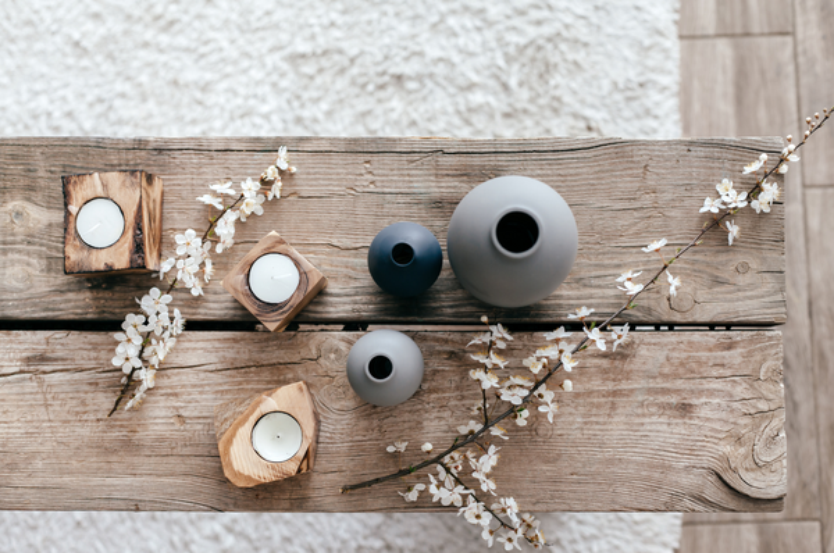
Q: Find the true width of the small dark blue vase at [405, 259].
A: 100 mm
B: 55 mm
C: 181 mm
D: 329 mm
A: B
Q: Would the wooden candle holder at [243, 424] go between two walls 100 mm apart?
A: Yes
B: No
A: A
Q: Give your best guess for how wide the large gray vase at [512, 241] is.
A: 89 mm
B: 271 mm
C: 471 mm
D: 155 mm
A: A
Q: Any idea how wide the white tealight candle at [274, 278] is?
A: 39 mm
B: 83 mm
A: A
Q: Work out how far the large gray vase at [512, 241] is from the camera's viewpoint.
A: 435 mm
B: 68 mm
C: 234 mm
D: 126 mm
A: A
